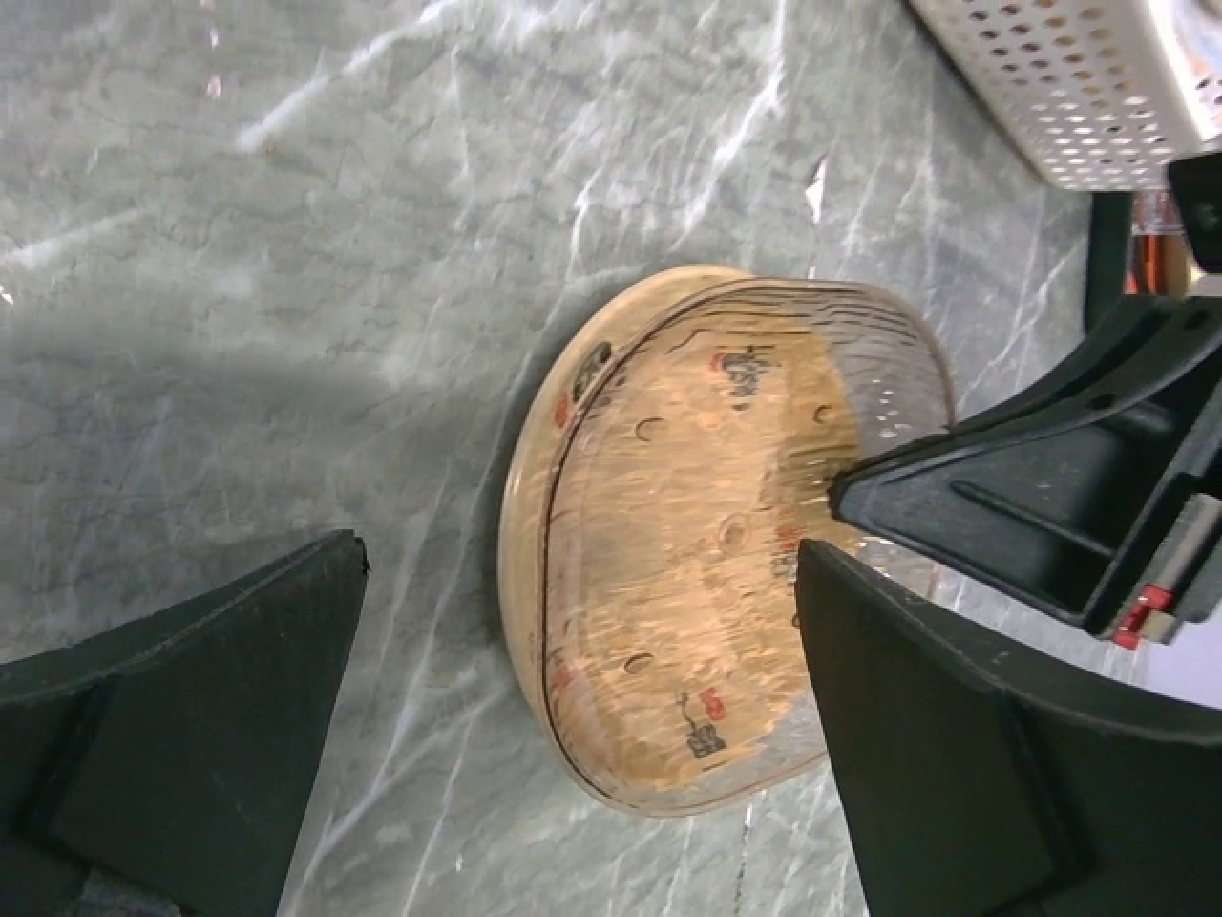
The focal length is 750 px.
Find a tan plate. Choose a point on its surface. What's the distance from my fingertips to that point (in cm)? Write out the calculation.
Where the fingertips would meet: pixel (578, 552), depth ≈ 14.9 cm
Tan plate: pixel (690, 434), depth ≈ 21.5 cm
Ahead = object depth − fingertip depth = 21.5 − 14.9 = 6.6 cm
Right of the fingertips ≈ 2.9 cm
Down from the fingertips ≈ -2.6 cm
Straight-line distance = √(ahead² + right² + down²) = √(6.6² + 2.9² + (-2.6)²) = 7.7 cm
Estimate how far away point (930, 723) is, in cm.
8.5
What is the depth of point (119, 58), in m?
0.13
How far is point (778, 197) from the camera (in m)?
0.26
